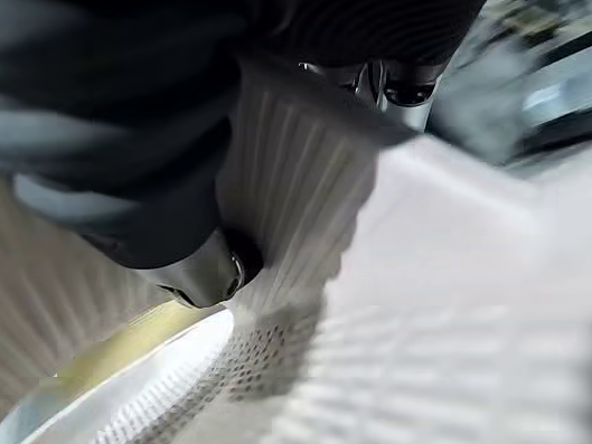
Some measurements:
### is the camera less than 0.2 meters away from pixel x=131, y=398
yes

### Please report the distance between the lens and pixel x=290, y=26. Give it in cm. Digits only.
6.6

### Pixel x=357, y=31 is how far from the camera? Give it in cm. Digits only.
7.2

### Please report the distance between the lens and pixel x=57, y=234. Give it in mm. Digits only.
99

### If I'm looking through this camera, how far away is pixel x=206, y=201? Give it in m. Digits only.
0.070

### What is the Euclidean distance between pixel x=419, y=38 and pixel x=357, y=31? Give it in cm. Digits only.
1.5

